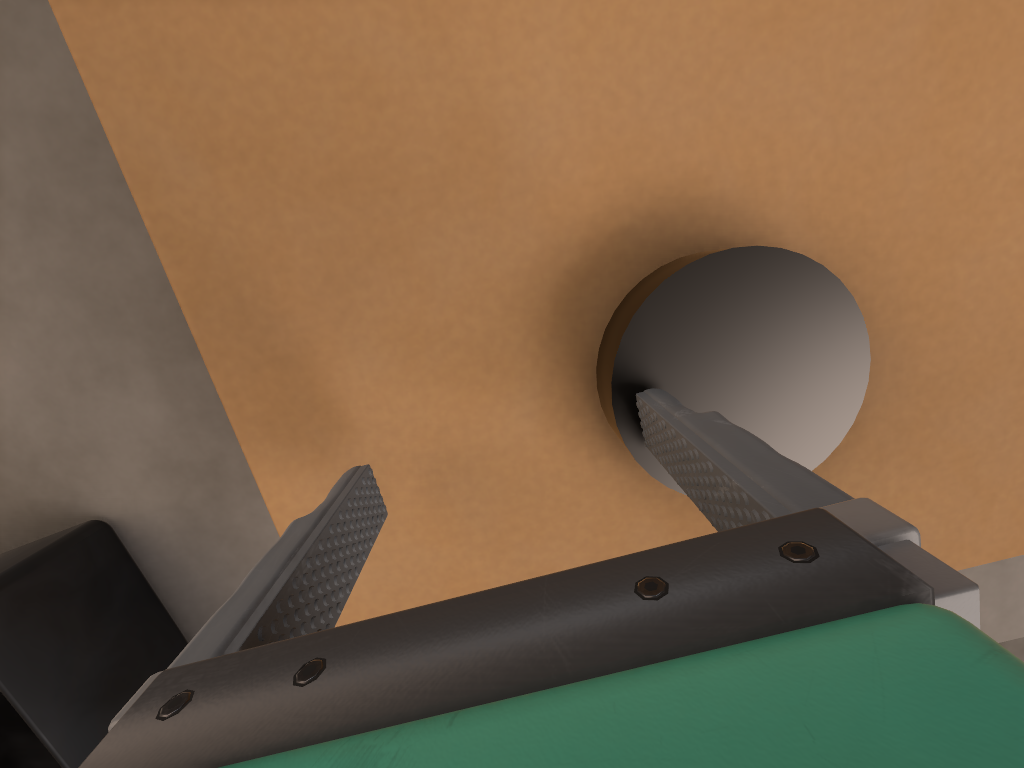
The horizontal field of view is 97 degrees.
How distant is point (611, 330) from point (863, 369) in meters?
0.100

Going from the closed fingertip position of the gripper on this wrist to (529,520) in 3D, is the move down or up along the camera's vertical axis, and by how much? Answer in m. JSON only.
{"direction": "down", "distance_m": 0.038}

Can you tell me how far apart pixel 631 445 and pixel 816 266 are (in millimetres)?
97

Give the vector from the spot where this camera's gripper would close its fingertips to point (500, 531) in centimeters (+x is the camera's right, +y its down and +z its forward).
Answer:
(-0.4, 4.4, 3.8)

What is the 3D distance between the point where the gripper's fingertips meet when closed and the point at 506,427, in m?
0.028

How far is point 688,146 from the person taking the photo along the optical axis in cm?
18.4

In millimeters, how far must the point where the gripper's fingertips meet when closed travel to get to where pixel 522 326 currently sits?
57

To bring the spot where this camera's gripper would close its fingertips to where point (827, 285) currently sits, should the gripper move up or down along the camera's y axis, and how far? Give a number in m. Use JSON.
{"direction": "up", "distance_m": 0.067}

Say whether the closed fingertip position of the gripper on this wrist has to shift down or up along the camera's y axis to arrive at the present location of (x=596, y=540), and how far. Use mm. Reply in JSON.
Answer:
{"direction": "down", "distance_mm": 49}

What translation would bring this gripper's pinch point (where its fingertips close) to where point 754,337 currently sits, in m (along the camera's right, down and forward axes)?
(0.096, -0.047, -0.009)

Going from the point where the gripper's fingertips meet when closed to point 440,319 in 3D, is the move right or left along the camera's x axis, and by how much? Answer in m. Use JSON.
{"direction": "left", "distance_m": 0.030}

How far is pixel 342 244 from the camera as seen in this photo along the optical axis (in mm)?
189

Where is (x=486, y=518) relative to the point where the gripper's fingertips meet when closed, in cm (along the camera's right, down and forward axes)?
(-1.1, 3.7, 3.6)

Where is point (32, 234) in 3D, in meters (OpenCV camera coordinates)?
(-0.393, -0.123, 0.369)

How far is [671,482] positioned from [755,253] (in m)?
0.095

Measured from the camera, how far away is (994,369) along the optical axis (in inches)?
8.29

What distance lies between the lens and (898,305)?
202 mm

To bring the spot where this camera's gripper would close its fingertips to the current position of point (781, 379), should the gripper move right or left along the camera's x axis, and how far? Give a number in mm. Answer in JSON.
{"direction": "right", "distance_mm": 109}

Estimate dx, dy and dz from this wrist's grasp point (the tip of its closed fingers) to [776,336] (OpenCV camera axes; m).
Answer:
(0.104, -0.048, -0.008)

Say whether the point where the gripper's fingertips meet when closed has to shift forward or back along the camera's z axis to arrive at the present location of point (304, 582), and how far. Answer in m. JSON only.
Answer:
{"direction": "back", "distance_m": 0.065}
